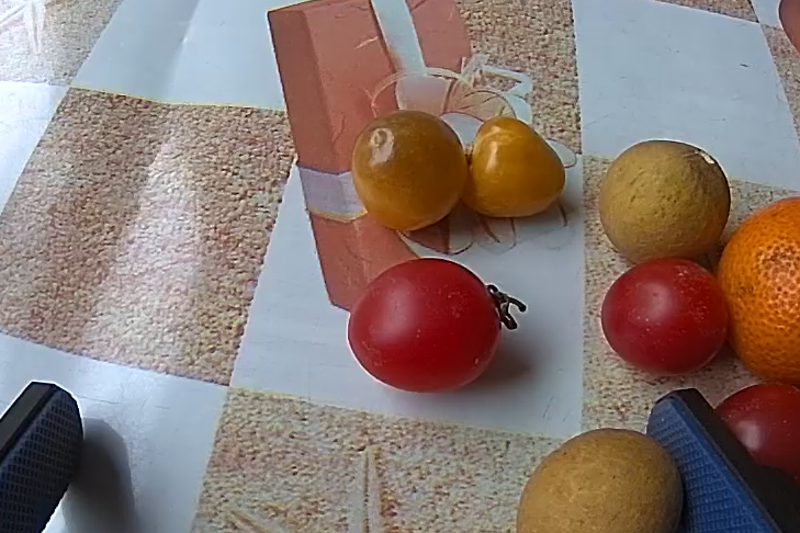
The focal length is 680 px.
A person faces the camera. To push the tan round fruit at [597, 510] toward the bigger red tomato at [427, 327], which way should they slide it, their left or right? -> right
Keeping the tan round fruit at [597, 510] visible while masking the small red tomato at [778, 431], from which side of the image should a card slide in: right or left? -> right
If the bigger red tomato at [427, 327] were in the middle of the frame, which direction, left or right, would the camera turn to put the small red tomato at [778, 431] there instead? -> right
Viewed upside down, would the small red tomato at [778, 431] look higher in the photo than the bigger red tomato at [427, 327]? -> yes
